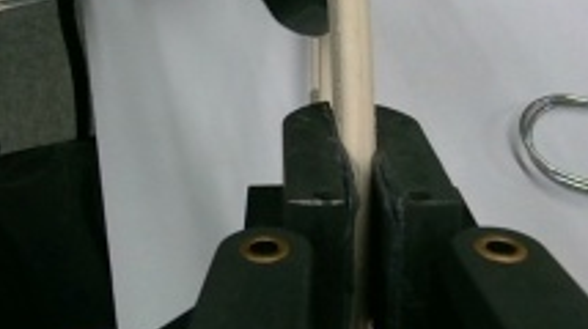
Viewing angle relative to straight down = 33 deg
